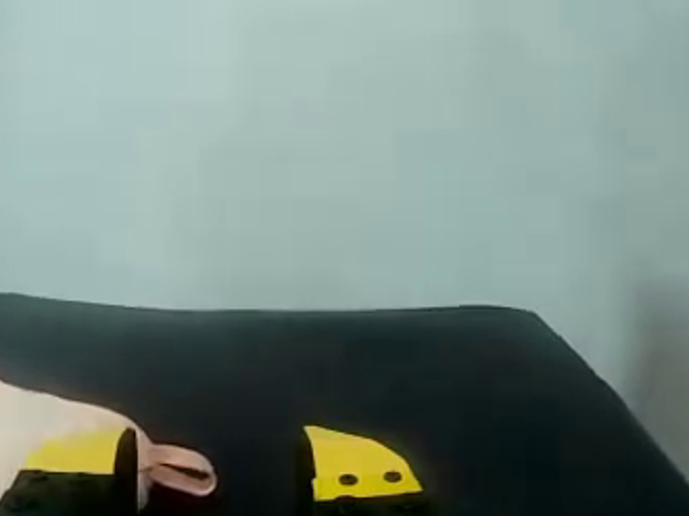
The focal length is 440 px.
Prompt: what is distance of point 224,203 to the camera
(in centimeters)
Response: approx. 69.5 cm

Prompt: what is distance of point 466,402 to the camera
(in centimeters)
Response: approx. 28.3 cm

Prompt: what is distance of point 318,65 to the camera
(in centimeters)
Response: approx. 64.4 cm

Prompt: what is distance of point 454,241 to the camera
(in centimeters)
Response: approx. 62.8 cm

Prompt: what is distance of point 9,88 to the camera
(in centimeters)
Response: approx. 78.6 cm

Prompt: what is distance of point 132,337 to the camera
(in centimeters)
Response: approx. 47.1 cm

